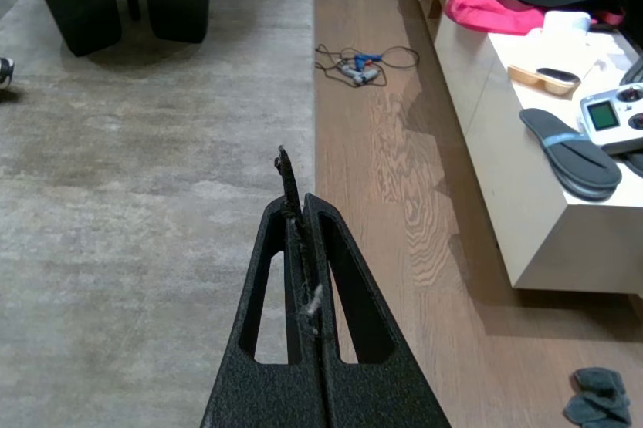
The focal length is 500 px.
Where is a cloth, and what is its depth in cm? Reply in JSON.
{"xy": [598, 412], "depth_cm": 108.5}
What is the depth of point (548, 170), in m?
1.047
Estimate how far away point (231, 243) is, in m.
1.428
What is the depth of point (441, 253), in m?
1.409
